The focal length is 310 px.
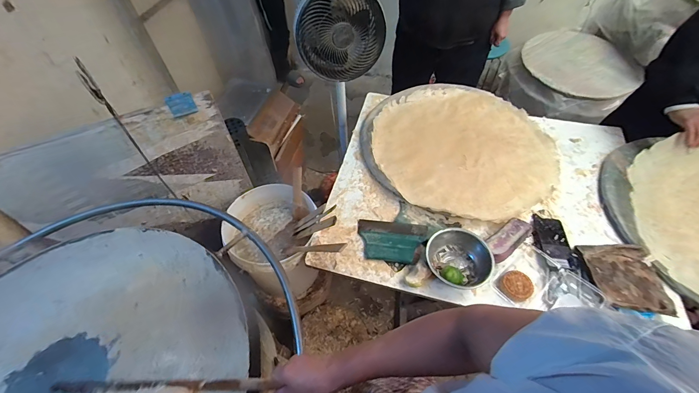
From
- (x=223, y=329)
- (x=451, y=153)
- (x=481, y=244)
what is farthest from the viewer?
(x=451, y=153)

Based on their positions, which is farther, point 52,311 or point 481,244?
point 481,244

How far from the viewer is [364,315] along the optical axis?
140.2 cm

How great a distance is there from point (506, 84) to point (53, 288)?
7.142ft

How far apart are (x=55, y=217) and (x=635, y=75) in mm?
2496

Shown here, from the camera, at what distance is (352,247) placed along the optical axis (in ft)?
2.855

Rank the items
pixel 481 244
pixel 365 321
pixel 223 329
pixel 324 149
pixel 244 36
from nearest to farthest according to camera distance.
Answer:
pixel 223 329
pixel 481 244
pixel 365 321
pixel 244 36
pixel 324 149

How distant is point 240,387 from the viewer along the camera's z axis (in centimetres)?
50.8

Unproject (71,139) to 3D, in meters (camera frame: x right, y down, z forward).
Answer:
(-0.694, -0.141, 0.772)

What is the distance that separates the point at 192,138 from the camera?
91.6 cm

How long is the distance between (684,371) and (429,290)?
0.639 meters

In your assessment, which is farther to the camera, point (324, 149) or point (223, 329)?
point (324, 149)

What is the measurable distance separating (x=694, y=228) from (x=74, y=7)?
188.3 centimetres

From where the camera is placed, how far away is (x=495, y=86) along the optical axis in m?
1.968

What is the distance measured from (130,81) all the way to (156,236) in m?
0.789

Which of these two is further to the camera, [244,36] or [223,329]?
[244,36]

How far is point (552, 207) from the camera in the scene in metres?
0.936

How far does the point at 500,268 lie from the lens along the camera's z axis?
2.759ft

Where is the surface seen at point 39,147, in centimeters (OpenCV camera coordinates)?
(-75.4, -11.9, 75.3)

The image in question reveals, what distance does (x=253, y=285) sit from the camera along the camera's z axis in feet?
3.633

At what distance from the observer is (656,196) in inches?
34.33

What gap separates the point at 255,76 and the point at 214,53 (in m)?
0.372

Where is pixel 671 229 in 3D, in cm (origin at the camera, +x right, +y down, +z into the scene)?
(87.8, 9.1, 84.4)
